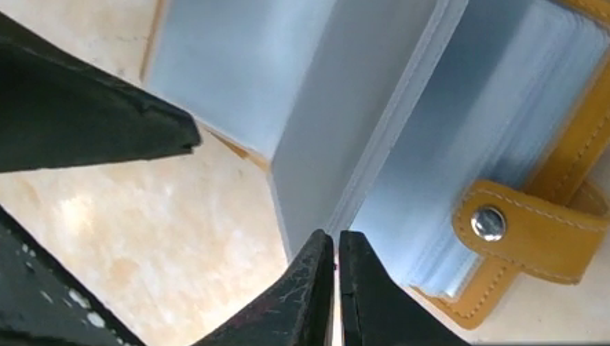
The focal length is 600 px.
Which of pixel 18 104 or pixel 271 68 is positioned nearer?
pixel 18 104

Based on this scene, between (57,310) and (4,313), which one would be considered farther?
(4,313)

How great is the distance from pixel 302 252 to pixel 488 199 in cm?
5.5

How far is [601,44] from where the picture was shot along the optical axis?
0.465 ft

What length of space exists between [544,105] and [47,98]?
13.3cm

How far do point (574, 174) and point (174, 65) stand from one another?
14.7 cm

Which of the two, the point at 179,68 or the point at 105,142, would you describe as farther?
the point at 179,68

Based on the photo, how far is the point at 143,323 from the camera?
30.0cm

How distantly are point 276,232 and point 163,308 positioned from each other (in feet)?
0.29

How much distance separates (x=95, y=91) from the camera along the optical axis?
166 millimetres

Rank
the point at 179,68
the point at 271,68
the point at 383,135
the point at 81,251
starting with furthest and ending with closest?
the point at 81,251 → the point at 179,68 → the point at 271,68 → the point at 383,135

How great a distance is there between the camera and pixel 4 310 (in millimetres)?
376

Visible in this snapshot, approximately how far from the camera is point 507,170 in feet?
0.53

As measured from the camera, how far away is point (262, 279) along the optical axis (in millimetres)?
242

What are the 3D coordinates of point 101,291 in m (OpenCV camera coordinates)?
(-0.103, 0.060, 0.315)

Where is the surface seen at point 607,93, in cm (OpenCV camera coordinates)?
(7.7, -2.0, 14.5)

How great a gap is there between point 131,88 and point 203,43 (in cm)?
5.2

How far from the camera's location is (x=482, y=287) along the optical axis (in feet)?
0.58

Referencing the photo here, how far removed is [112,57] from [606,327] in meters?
0.22

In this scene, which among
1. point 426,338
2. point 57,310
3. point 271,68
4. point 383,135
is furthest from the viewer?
point 57,310

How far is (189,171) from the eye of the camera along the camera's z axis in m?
0.25

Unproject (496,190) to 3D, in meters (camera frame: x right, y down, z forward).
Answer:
(0.049, 0.005, 0.150)

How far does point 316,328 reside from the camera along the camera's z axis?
88mm
